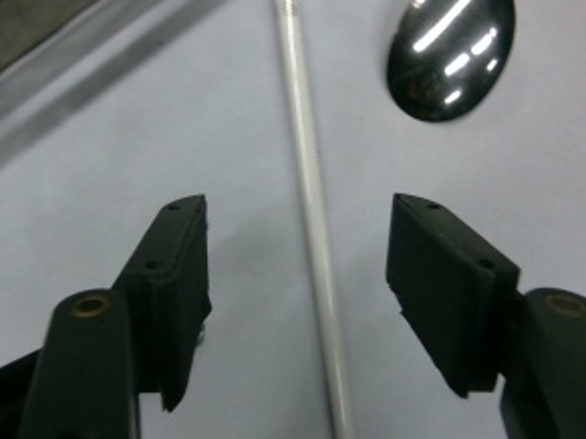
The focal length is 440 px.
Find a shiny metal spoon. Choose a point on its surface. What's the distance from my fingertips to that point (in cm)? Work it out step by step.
Where the fingertips would meet: at (303, 222), depth ≈ 11.2 cm
Shiny metal spoon: at (450, 47), depth ≈ 14.5 cm
Forward = object depth − fingertip depth = 14.5 − 11.2 = 3.3 cm
Right of the fingertips ≈ 5.2 cm
Down from the fingertips ≈ -5.6 cm
Total distance = √(forward² + right² + down²) = √(3.3² + 5.2² + (-5.6)²) = 8.3 cm
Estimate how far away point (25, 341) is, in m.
0.139
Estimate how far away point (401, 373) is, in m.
0.143
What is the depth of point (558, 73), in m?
0.149
